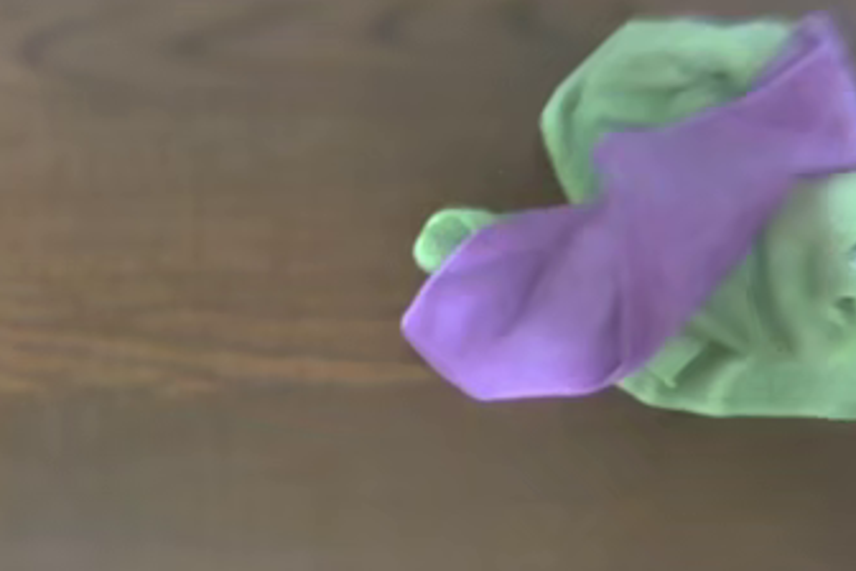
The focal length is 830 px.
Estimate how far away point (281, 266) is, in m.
0.500
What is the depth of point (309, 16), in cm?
55.9
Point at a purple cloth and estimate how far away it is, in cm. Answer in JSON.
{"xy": [546, 312], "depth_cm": 43.6}
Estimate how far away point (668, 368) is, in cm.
46.0
